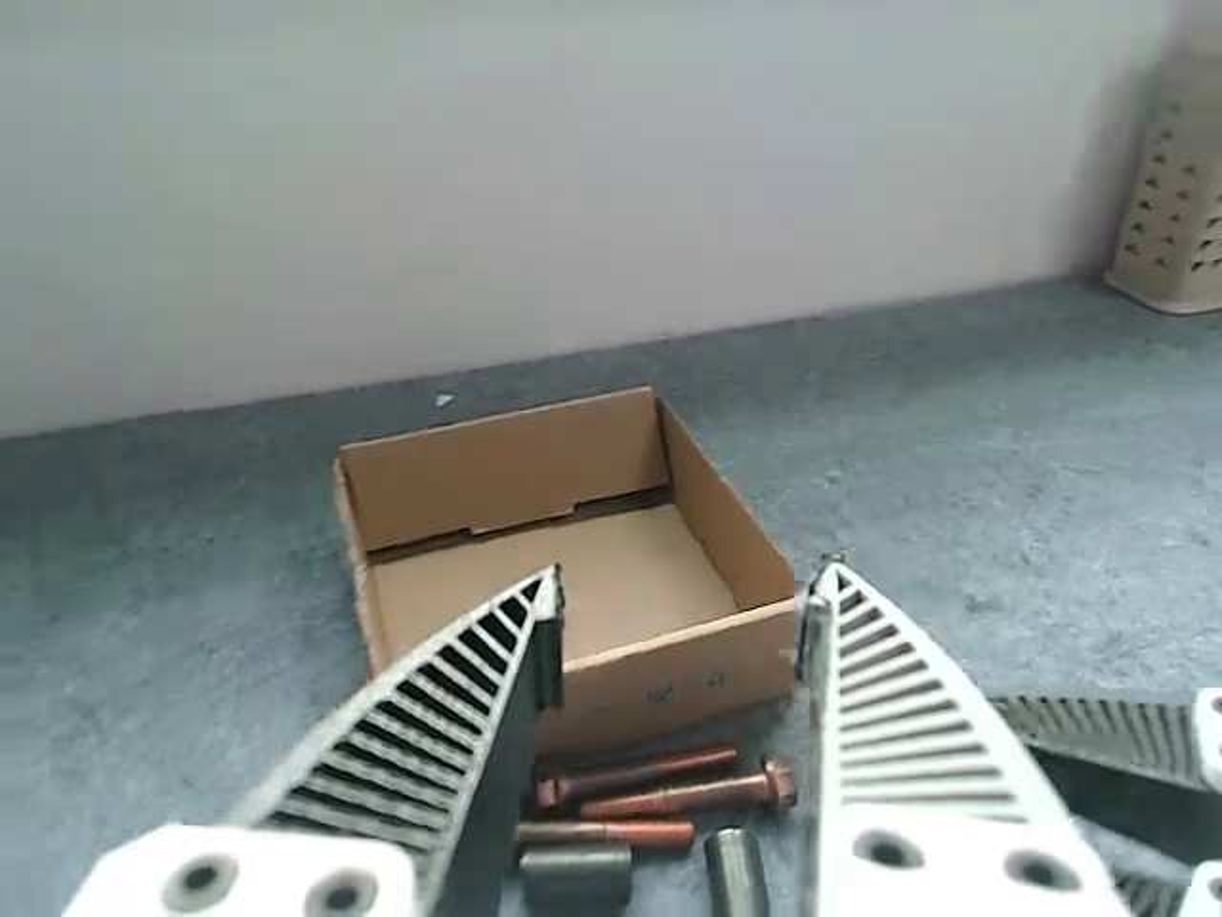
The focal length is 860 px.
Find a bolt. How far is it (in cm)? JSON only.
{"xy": [566, 788], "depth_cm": 29.0}
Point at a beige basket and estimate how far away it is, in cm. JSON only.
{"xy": [1169, 247], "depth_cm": 57.8}
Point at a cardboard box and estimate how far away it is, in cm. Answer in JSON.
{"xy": [600, 488], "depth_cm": 41.3}
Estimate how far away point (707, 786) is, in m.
0.29
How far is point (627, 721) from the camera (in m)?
0.30
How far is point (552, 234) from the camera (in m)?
0.50
